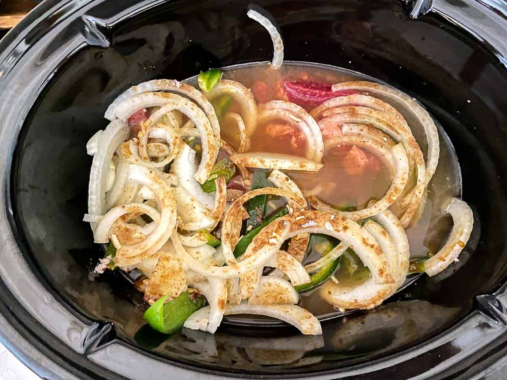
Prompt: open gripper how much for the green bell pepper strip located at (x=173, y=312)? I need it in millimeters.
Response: Around 19 millimeters across.

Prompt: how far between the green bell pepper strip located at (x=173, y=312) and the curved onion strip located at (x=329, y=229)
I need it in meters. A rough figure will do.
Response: Around 0.09 meters.

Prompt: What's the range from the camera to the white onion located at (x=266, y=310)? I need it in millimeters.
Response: 303 millimeters or so.

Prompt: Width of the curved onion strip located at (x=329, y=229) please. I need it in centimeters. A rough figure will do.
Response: 1 centimeter, roughly.

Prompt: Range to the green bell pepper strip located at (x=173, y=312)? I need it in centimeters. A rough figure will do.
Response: It's 29 centimeters away.

